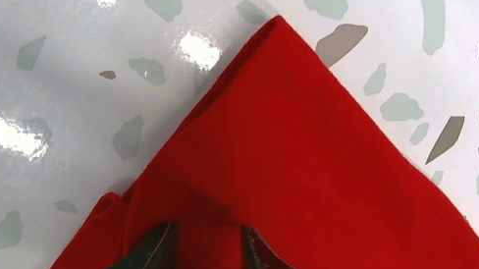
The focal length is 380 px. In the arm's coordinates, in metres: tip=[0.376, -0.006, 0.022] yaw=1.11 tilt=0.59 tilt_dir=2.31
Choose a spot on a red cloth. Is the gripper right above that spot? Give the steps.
Red cloth: at (278, 154)
Spot straight below the gripper: (203, 221)
Offset right in the picture ≈ 0.030 m
Offset up in the picture ≈ 0.026 m
Picture right, in the arm's axes = (cos(yaw), sin(yaw)) = (cos(1.11), sin(1.11)) = (0.445, 0.896)
Picture up, in the arm's axes = (-sin(yaw), cos(yaw)) = (-0.896, 0.445)
Move = offset right · picture right + offset up · picture up = 0.030 · (0.445, 0.896) + 0.026 · (-0.896, 0.445) = (-0.010, 0.038) m
New position = tip + move = (0.376, -0.006) + (-0.010, 0.038) = (0.366, 0.032) m
Distance to move = √((-0.010)² + 0.038²) = 0.039 m
Lined up (within 0.02 m)? 0.039 ≥ 0.02, so no
